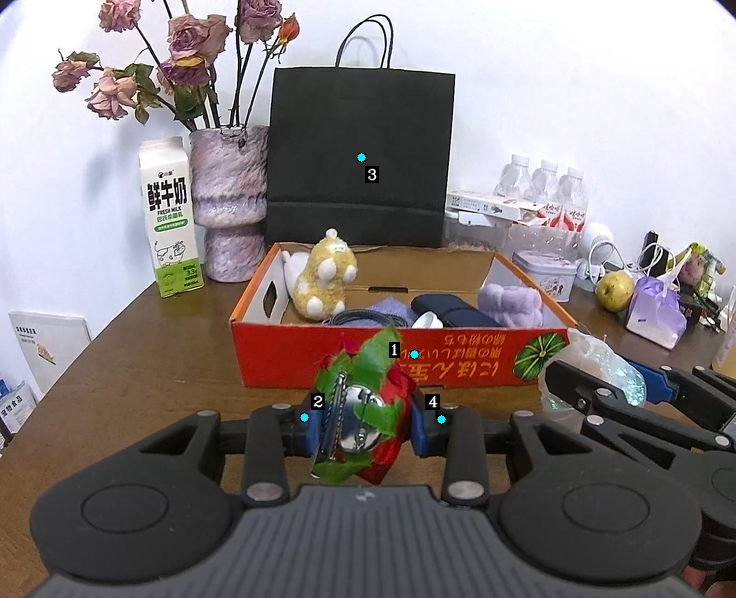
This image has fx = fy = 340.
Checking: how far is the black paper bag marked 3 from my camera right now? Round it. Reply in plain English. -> Looks like 44 centimetres.
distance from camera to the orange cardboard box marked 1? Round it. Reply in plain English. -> Depth: 29 centimetres.
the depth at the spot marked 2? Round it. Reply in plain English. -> Depth: 10 centimetres.
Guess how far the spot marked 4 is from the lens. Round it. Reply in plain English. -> Depth: 10 centimetres.
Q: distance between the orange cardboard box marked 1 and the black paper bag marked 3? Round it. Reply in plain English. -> The distance is about 29 centimetres.
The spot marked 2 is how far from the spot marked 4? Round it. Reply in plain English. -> They're about 4 centimetres apart.
